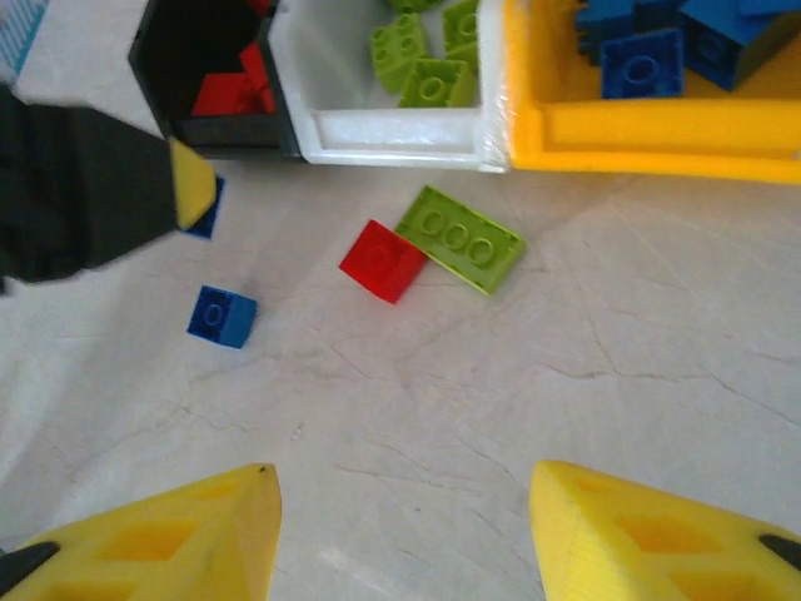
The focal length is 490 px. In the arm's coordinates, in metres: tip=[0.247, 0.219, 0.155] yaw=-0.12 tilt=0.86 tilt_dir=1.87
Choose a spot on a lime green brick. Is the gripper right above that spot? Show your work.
Lime green brick: pixel (473, 247)
Going straight down, the gripper lands at: (538, 469)
Offset right in the picture ~ -0.020 m
Offset up in the picture ~ 0.105 m
Picture right, in the arm's axes = (cos(yaw), sin(yaw)) = (cos(-0.12), sin(-0.12)) = (0.993, -0.120)
Picture up, in the arm's axes = (-sin(yaw), cos(yaw)) = (0.120, 0.993)
Move = offset right * picture right + offset up * picture up = -0.020 * (0.993, -0.120) + 0.105 * (0.120, 0.993) = (-0.007, 0.107) m
Target = tip + move = (0.247, 0.219) + (-0.007, 0.107) = (0.240, 0.326) m
Length of the move = sqrt((-0.007)**2 + 0.107**2) = 0.107 m
Lined up (within 0.02 m)? 0.107 >= 0.02, so no
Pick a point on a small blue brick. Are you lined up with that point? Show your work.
Small blue brick: pixel (223, 316)
Going straight down, the gripper lands at: (538, 469)
Offset right in the picture ~ -0.174 m
Offset up in the picture ~ 0.088 m
Picture right, in the arm's axes = (cos(yaw), sin(yaw)) = (cos(-0.12), sin(-0.12)) = (0.993, -0.120)
Picture up, in the arm's axes = (-sin(yaw), cos(yaw)) = (0.120, 0.993)
Move = offset right * picture right + offset up * picture up = -0.174 * (0.993, -0.120) + 0.088 * (0.120, 0.993) = (-0.162, 0.108) m
Target = tip + move = (0.247, 0.219) + (-0.162, 0.108) = (0.085, 0.327) m
Length of the move = sqrt((-0.162)**2 + 0.108**2) = 0.195 m
Lined up (within 0.02 m)? 0.195 >= 0.02, so no
